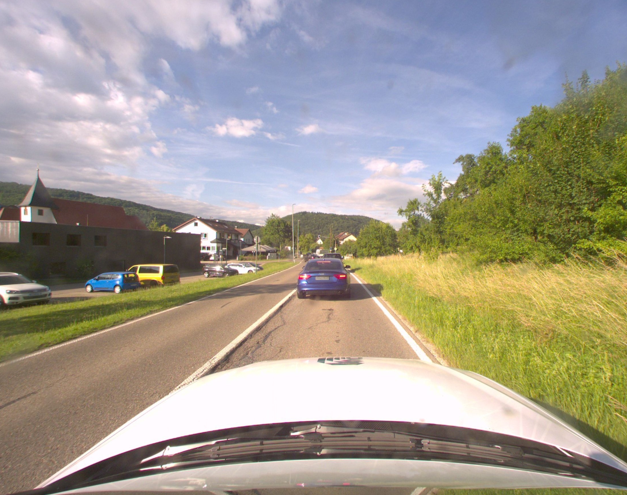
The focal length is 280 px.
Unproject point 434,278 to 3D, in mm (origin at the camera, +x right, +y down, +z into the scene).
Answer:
(4801, 1220, 10482)

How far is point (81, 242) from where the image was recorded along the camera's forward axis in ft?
100

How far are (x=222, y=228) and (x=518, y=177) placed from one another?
245 ft

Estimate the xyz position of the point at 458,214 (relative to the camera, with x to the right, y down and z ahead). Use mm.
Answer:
(17719, -3961, 32197)

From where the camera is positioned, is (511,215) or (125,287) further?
(125,287)

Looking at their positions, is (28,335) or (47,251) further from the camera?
(47,251)

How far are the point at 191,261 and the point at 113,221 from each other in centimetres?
5312

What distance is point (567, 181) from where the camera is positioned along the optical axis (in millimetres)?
7638

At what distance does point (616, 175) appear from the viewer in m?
5.98

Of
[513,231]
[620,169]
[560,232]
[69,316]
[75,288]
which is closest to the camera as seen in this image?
[620,169]

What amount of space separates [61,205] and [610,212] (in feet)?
320

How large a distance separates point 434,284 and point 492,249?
3122 millimetres

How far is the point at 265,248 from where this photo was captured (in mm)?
73584

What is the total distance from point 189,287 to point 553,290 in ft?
53.8

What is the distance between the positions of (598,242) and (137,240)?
41598mm

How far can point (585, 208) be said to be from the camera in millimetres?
6995

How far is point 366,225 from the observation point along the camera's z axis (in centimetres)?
4275

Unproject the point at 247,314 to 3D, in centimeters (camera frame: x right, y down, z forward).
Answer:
(-164, 169, 715)

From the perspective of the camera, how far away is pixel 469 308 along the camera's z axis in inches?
257

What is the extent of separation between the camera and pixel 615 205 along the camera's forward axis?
6.63 m

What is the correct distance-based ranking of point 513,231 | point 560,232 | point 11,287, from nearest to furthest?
point 560,232 < point 513,231 < point 11,287

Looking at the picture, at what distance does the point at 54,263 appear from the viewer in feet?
93.5

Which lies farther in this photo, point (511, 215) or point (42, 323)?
point (511, 215)
